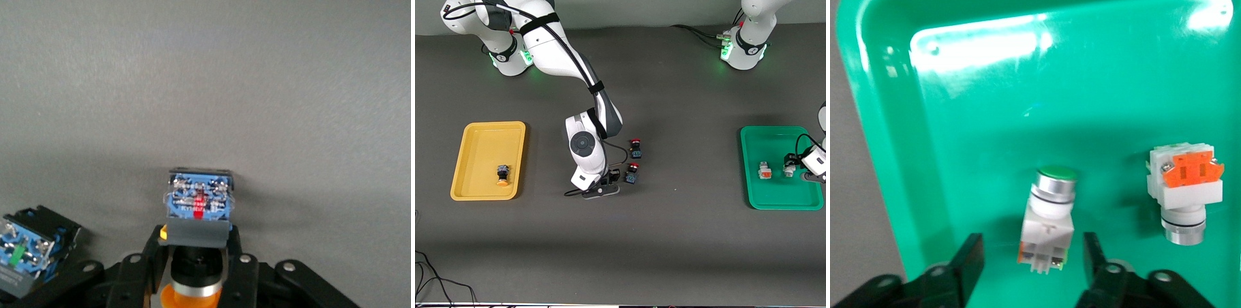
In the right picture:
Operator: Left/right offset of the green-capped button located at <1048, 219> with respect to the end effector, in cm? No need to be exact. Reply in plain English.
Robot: 1 cm to the right, more or less.
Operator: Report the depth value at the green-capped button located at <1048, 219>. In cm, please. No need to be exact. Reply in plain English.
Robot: The camera is 16 cm from the green-capped button located at <1048, 219>.
